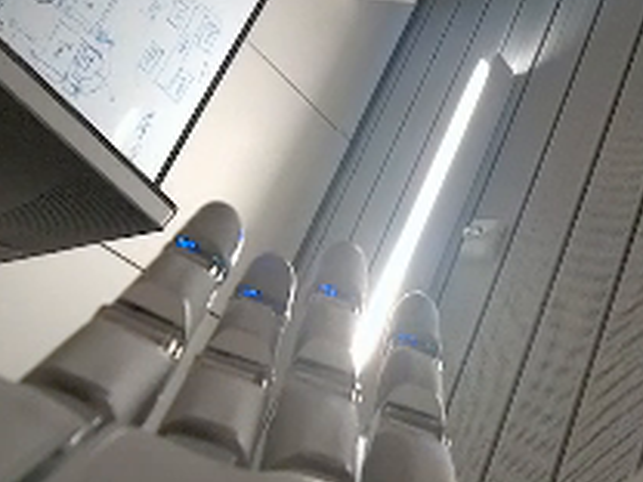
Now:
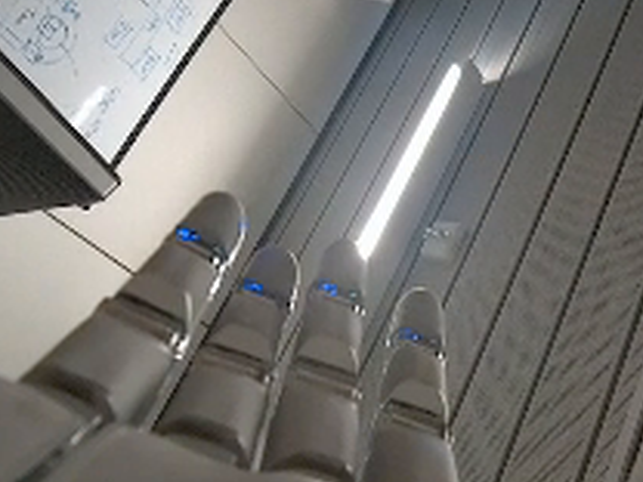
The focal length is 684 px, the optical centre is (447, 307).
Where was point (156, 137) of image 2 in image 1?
[193, 157]
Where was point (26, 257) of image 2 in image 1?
[76, 284]
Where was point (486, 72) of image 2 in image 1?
[515, 65]
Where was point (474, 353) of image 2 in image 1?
[522, 348]
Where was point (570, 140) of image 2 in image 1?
[606, 126]
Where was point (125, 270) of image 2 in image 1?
hidden
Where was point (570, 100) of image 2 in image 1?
[603, 85]
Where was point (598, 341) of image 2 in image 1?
out of view
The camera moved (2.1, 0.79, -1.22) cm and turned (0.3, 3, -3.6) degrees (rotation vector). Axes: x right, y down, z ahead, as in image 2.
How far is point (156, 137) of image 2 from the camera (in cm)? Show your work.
Same point in image 1: (193, 157)
Lens distortion: small, but non-square pixels can throw off triangulation
Depth by eye: about 232.3 cm
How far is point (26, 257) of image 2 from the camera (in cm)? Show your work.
Same point in image 1: (76, 284)
Lens distortion: small
Without the rotation = (76, 284) rotated by (-0.3, -3, 3.6) degrees = (31, 262)
Parallax in x = 31 - 26 = 5 px, too small to triangulate
Depth by eye: about 209.6 cm
